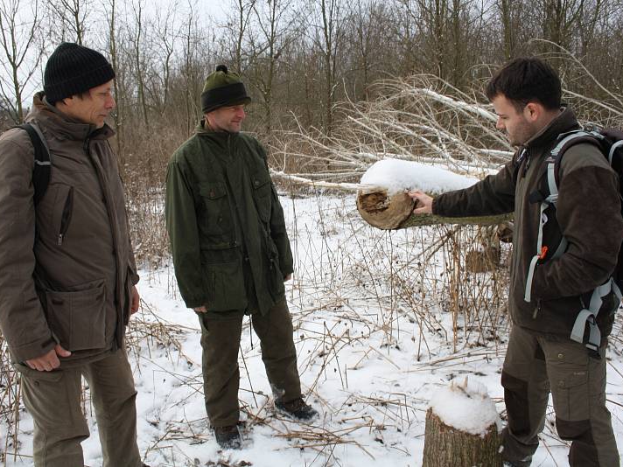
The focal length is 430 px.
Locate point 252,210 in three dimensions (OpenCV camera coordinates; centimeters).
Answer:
(-33, -13, 236)

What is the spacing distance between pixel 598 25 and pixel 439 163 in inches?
393

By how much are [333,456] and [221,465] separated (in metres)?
0.62

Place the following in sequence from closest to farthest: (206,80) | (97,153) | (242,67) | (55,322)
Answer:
(55,322) → (97,153) → (206,80) → (242,67)

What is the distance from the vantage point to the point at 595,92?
9.42m

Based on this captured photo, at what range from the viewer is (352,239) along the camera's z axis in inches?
258

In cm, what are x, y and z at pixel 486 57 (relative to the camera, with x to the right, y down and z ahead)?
(476, -481, 1183)

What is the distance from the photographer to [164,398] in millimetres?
3020

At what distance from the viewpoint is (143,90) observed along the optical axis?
16534 mm

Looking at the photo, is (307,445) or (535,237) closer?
(535,237)

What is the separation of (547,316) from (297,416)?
5.22 feet

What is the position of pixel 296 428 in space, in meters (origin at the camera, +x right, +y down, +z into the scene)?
(-0.09, 1.19, 2.61)

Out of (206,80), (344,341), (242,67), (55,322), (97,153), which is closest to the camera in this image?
(55,322)

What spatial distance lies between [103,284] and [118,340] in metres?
0.31

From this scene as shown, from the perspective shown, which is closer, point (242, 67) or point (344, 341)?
point (344, 341)

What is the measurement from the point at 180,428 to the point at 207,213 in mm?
1401

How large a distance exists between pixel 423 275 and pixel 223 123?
2.53 m

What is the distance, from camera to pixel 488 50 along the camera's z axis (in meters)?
11.9

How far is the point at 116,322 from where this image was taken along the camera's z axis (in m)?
1.89

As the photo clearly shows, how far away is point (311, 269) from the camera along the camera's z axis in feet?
18.6

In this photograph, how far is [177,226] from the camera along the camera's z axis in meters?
2.18

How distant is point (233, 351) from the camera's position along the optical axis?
2.40 meters

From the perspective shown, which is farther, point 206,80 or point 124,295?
point 206,80
